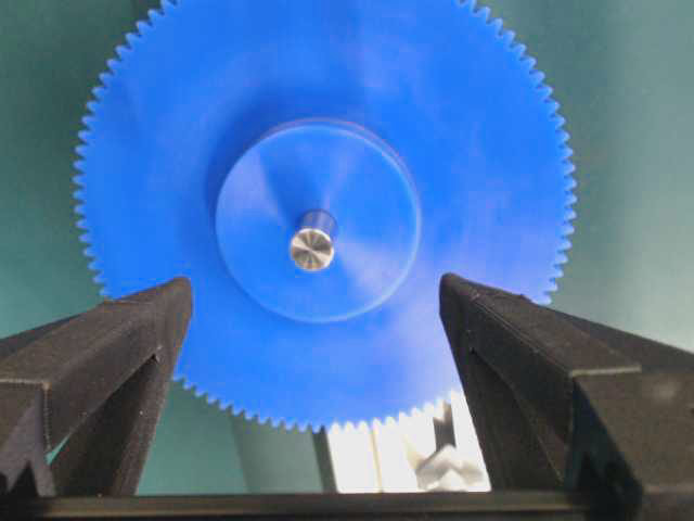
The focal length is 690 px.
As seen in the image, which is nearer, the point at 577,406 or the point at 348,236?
the point at 577,406

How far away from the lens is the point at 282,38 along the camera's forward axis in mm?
209

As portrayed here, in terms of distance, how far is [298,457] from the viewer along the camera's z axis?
291mm

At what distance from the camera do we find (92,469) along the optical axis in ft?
0.413

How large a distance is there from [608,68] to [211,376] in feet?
0.569

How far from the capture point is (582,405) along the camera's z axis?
0.295ft

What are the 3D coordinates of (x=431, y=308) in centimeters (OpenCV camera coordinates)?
(3.3, 1.8, 23.5)

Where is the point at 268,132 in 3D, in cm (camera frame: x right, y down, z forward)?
(-2.0, -3.8, 21.4)

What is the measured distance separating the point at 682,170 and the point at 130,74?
0.189 m

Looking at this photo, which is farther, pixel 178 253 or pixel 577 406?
pixel 178 253

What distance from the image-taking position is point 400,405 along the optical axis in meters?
0.248

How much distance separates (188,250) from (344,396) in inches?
3.00

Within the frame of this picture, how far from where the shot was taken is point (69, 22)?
0.237 meters

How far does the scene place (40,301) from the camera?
0.905 feet

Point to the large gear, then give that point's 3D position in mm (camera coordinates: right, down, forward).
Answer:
[325,121], at (-3, -41, 212)

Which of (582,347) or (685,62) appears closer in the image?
(582,347)

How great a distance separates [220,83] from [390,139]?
56 millimetres

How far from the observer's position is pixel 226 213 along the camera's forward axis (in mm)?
219
